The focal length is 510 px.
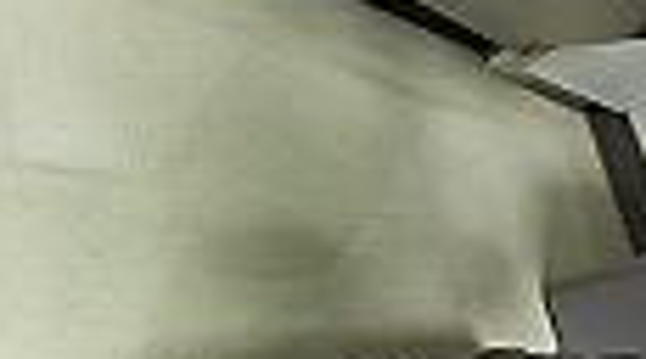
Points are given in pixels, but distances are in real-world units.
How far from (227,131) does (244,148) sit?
38mm

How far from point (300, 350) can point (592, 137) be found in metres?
1.314

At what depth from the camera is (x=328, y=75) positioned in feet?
3.374

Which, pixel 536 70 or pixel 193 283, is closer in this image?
pixel 193 283

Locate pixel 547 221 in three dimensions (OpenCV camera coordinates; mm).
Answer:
(548, 106, 1319)

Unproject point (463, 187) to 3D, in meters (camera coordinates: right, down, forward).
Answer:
(0.304, 0.020, 1.160)

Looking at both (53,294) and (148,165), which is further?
(148,165)

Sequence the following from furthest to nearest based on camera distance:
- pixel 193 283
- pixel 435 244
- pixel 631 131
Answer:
pixel 631 131 > pixel 435 244 > pixel 193 283

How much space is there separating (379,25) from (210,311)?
2.623 feet

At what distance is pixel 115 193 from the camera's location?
67.0cm

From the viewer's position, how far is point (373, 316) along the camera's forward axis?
853 mm

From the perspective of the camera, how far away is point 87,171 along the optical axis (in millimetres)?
660

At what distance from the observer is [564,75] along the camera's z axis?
4.690 feet

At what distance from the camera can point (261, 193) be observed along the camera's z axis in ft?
2.670

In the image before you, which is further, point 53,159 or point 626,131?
point 626,131

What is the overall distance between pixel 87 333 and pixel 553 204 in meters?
1.171

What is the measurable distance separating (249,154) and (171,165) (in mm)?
141

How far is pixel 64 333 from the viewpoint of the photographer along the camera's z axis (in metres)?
0.569

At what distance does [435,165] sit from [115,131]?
680 mm

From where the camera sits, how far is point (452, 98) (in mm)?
1274

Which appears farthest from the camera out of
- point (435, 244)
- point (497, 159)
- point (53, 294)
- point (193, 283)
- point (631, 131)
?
point (631, 131)

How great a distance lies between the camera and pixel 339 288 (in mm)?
833

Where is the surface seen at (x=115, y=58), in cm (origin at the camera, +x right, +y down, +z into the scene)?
(-31.3, -18.2, 75.1)
